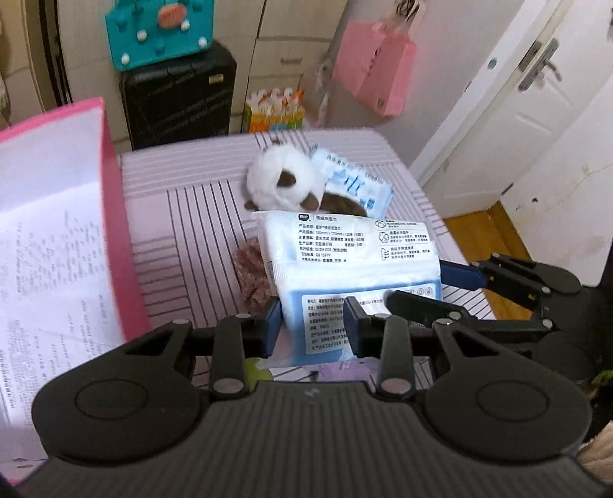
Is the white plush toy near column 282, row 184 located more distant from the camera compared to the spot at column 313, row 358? Yes.
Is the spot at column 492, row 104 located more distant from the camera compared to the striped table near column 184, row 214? Yes.
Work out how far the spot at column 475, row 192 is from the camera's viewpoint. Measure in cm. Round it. Approximately 120cm.
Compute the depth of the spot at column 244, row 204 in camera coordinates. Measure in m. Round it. Approximately 0.31m.
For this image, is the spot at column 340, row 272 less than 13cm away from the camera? No.
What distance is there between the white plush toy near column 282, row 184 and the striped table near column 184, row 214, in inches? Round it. Approximately 4in.
